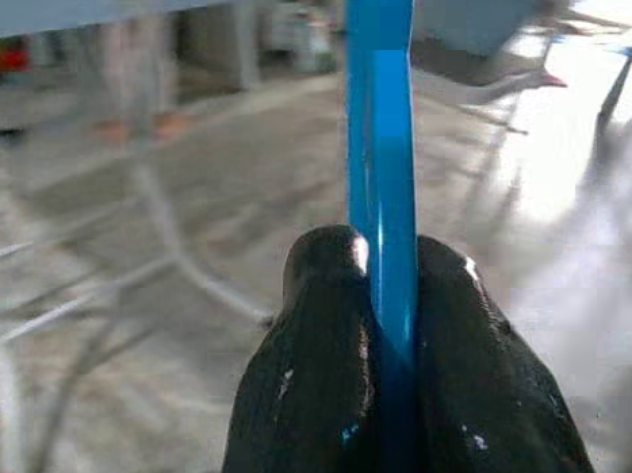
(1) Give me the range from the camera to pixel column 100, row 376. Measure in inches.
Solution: 38.4
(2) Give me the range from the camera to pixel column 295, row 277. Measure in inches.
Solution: 3.2
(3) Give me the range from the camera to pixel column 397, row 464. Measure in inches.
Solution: 2.6
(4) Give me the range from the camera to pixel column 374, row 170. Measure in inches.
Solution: 3.1
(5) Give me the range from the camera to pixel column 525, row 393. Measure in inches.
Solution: 2.4
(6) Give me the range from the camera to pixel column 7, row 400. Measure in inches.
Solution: 33.3
